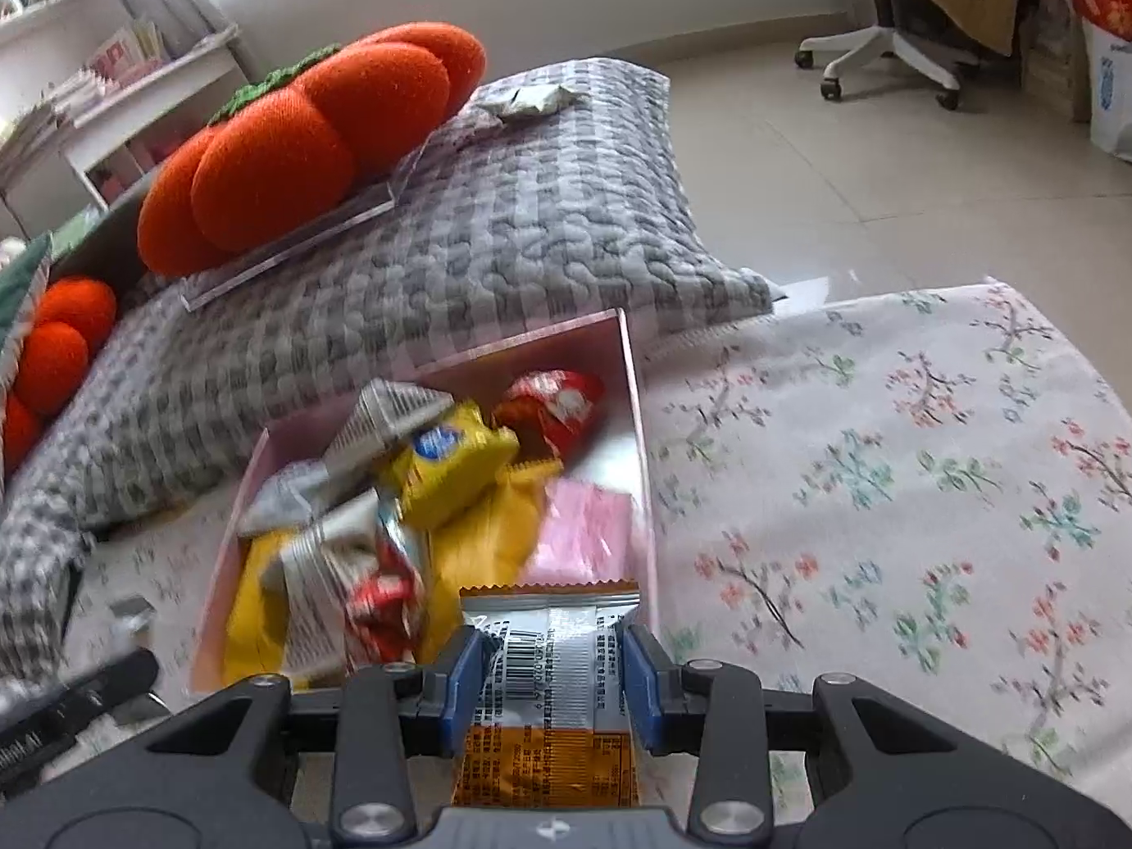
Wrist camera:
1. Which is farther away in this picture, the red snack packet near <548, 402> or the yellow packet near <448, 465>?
That's the red snack packet.
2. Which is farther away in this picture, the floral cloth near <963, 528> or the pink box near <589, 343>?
That's the pink box.
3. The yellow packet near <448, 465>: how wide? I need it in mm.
The yellow packet near <448, 465>: about 55 millimeters.
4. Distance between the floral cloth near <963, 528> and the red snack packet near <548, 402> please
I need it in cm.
It's about 21.1 centimeters.
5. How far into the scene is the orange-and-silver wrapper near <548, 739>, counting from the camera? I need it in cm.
It's about 12.0 centimeters away.
